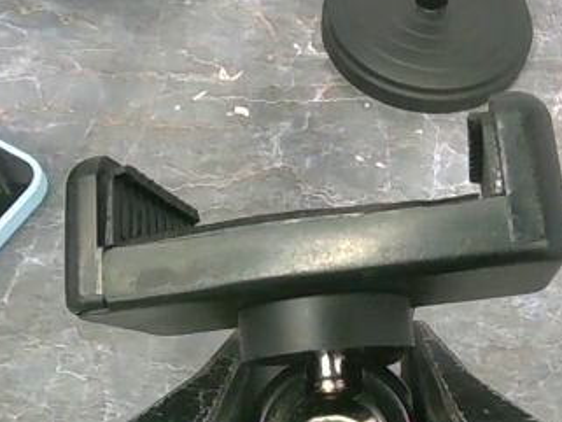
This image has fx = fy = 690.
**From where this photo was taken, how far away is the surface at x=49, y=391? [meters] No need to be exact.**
0.28 metres

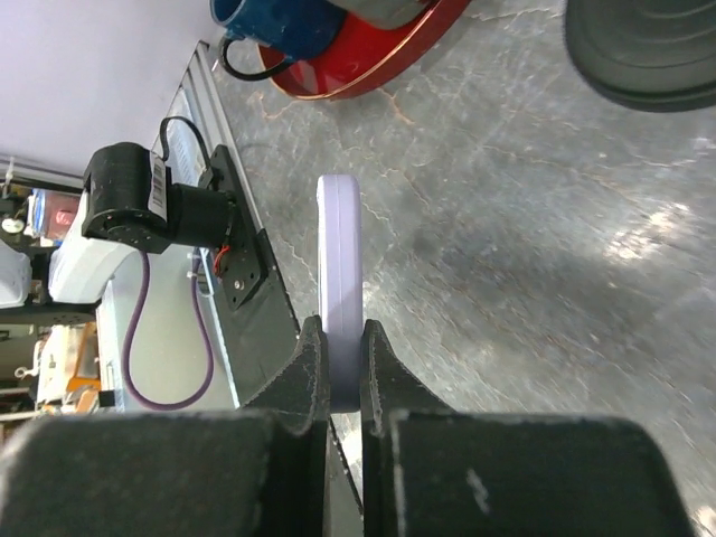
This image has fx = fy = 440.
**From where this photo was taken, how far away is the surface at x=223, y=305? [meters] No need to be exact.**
0.48 metres

